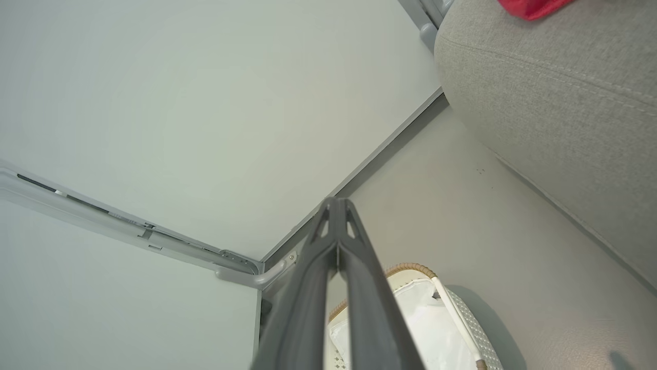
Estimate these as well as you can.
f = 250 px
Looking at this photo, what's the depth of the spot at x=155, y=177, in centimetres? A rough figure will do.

About 74 cm.

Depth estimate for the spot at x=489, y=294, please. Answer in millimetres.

About 443 mm.

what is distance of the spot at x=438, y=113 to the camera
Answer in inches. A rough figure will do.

About 30 in.

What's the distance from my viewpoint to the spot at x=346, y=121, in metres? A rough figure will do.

About 0.72 m.

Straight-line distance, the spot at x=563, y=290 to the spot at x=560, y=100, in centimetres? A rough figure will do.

About 33 cm.

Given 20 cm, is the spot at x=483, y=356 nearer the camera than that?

No.

